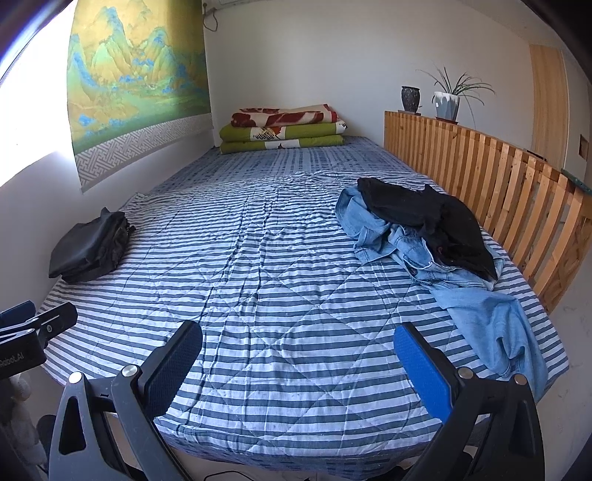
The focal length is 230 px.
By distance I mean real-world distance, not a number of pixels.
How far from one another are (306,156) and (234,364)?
112.7 centimetres

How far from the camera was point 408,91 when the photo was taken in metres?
0.97

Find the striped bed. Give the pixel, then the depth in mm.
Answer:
(281,296), 380 mm

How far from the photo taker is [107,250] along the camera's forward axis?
1.517 feet

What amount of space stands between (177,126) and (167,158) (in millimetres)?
228

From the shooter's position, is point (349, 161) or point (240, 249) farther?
point (349, 161)

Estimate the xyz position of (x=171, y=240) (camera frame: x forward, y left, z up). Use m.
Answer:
(0.558, 0.341, 0.044)

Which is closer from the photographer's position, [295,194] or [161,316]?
[161,316]

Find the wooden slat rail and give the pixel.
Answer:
[500, 185]

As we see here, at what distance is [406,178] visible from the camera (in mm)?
782

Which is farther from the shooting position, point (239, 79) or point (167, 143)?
point (239, 79)

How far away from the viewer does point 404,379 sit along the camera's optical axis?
240mm

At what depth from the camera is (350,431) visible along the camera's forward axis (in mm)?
197

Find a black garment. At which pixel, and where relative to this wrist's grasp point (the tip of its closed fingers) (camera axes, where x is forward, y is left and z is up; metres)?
(426, 218), offset (0.217, -0.221, 0.102)

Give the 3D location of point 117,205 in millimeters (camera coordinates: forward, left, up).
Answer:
(800, 827, 237)

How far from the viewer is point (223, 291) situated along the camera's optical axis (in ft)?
1.30

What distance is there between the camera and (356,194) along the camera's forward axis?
0.59 meters

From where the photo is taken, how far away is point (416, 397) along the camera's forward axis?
216 mm

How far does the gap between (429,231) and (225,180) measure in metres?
0.89

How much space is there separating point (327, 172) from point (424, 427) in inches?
33.93
